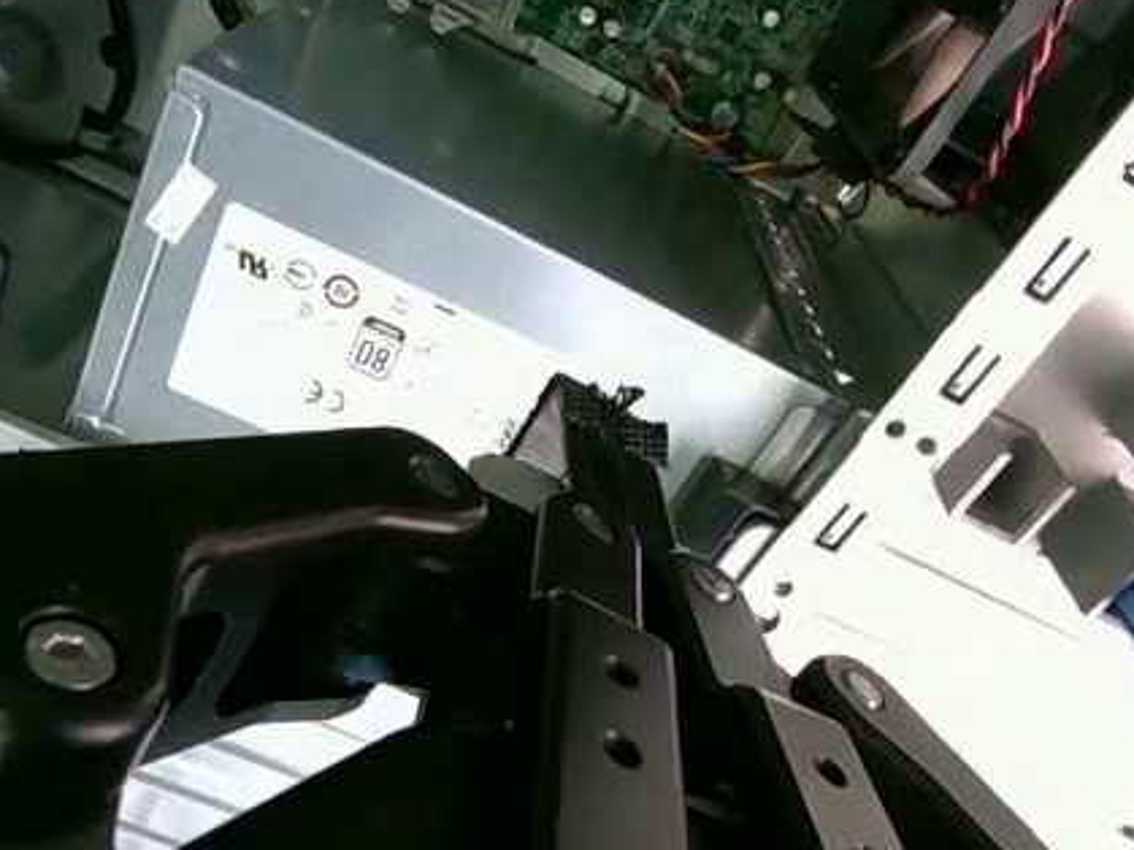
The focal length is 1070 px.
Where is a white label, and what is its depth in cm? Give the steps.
Location: (188, 188)
Opposite edges: (160, 233), (201, 173)
Size in pixels = √((201 - 160)² + (233 - 173)²) = 73 px
Actual size ≈ 1.4 cm
Depth = focal length · actual size / size in pixels = 1070 · 1.4 / 73 = 20.5 cm
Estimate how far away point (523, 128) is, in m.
0.250
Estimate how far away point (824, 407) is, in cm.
20.9
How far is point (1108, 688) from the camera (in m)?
0.449
